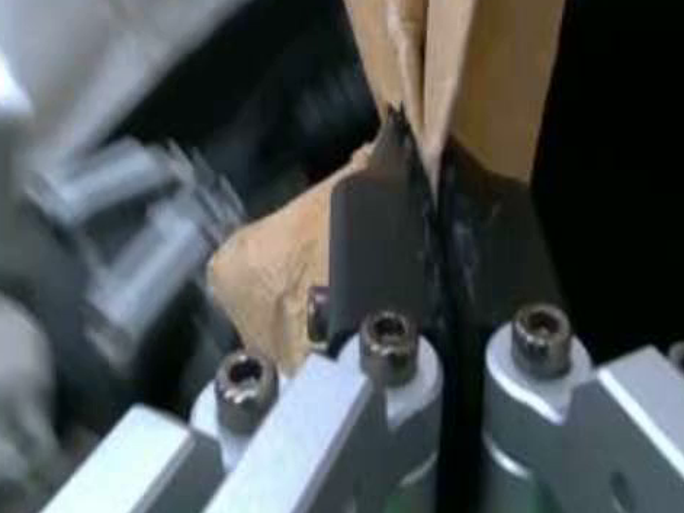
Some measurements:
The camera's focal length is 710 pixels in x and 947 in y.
the point at (38, 336) distance from viewpoint ... 22.3 centimetres
viewer distance to the point at (80, 244) ... 22.7 centimetres
the point at (102, 114) observed depth ... 60.5 centimetres
depth reading for the point at (163, 262) ... 22.6 centimetres
camera depth of the point at (235, 108) ... 69.7 centimetres
